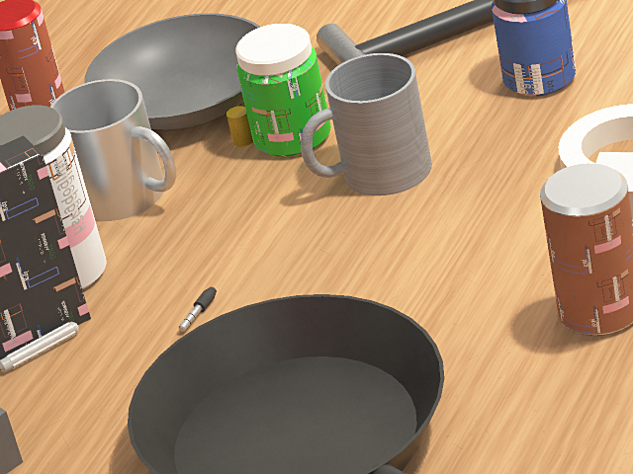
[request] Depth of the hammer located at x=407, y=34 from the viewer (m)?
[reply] 2.24 m
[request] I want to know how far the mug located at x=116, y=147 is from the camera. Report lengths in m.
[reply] 2.08 m
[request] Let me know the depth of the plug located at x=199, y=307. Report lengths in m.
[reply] 1.98 m
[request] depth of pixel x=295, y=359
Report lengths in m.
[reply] 1.90 m
